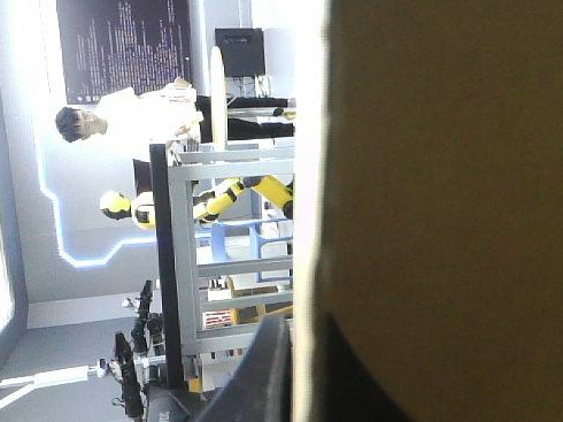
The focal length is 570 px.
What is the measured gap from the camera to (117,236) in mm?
5487

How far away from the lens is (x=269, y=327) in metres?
0.109

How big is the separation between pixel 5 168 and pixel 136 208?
192.9cm

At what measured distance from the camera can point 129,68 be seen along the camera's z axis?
4854 mm

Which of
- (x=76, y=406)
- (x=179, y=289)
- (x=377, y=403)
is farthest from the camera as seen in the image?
(x=76, y=406)

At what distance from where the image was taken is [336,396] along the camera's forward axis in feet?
0.276

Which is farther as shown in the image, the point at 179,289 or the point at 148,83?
the point at 148,83

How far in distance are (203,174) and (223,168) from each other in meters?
0.076

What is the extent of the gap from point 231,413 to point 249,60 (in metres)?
4.735

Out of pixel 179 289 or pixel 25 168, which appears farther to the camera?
pixel 25 168

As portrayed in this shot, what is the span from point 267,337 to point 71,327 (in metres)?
6.016

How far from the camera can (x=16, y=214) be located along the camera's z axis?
210.50 inches

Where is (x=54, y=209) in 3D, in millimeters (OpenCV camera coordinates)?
(-2105, -11, 5347)

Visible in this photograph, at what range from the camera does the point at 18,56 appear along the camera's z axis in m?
4.917

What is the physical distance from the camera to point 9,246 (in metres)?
5.270

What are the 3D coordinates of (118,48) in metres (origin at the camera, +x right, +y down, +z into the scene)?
(-1.358, -1.359, 4.799)

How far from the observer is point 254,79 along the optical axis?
4.691 metres

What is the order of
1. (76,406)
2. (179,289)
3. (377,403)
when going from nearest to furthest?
(377,403), (179,289), (76,406)

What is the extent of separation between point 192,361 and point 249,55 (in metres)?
3.175

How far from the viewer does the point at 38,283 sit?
219.49 inches

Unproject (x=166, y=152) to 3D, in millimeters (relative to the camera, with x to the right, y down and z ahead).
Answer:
(-346, -176, 1713)

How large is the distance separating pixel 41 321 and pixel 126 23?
9.673 feet

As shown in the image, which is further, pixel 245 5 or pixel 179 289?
pixel 245 5
